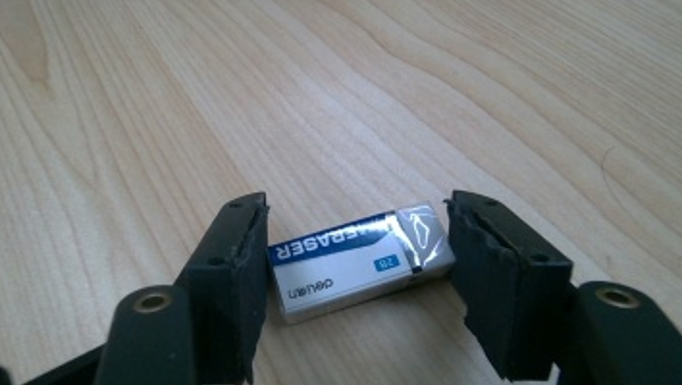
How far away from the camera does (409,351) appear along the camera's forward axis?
10.1 centimetres

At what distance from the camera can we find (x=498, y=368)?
0.236 ft

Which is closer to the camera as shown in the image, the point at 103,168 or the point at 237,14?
the point at 103,168

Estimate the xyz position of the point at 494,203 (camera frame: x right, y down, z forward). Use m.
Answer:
(0.032, 0.002, 0.088)

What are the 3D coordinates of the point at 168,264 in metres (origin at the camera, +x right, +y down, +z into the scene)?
(-0.046, 0.019, 0.109)

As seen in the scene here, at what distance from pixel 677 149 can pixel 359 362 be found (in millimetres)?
120

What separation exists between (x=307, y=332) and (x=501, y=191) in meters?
0.069

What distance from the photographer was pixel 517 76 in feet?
0.487

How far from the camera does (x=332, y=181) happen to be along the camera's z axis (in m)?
0.124

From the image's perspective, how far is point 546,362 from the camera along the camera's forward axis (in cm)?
6.8

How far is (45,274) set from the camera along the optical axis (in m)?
0.106

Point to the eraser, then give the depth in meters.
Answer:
[355,262], 0.084 meters

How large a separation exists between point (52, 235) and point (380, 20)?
133mm

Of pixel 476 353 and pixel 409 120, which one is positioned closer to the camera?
pixel 476 353

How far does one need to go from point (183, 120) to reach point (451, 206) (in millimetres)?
90

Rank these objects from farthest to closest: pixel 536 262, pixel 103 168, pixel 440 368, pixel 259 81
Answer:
pixel 259 81, pixel 103 168, pixel 440 368, pixel 536 262

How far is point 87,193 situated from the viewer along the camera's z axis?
11.9cm

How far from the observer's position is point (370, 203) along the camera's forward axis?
121mm
